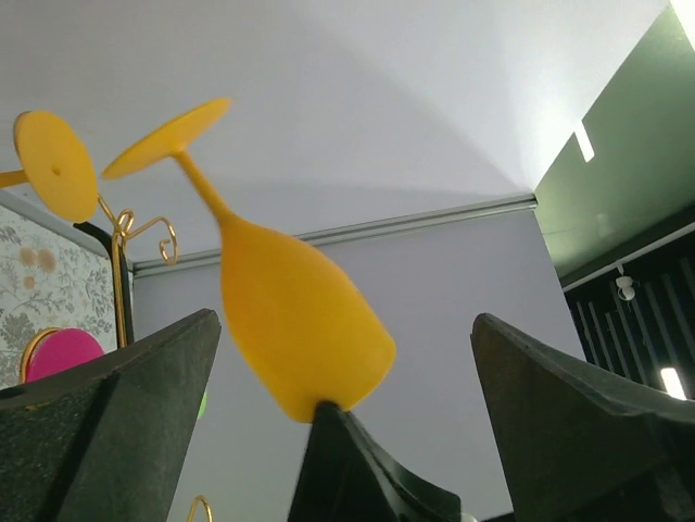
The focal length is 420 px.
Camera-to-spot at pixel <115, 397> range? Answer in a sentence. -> The camera is 0.085 metres from the spot at pixel <115, 397>.
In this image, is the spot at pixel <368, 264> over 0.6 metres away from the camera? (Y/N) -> Y
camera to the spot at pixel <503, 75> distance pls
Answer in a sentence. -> The spot at pixel <503, 75> sits about 0.586 metres away.
